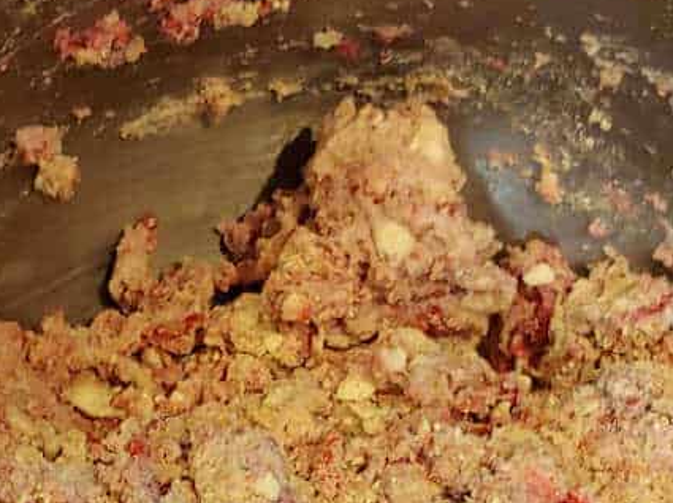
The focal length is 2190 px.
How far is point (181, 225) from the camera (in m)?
0.41
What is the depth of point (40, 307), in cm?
39.7
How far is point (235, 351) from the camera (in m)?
0.39
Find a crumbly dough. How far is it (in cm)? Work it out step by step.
Position in the image: (48, 160)
Endpoints: (24, 125), (72, 198)
Span in the image = sqrt((72 - 24)^2 + (198 - 125)^2) = 87 px
True span: about 1.5 cm
Depth = focal length * true span / span in the image = 2190 * 1.5 / 87 = 37.8 cm
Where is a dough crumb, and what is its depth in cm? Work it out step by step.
Position in the image: (100, 43)
Endpoints: (54, 46), (144, 41)
Span in the image = sqrt((144 - 54)^2 + (46 - 41)^2) = 90 px
True span: about 1.6 cm
Depth = focal length * true span / span in the image = 2190 * 1.6 / 90 = 38.9 cm
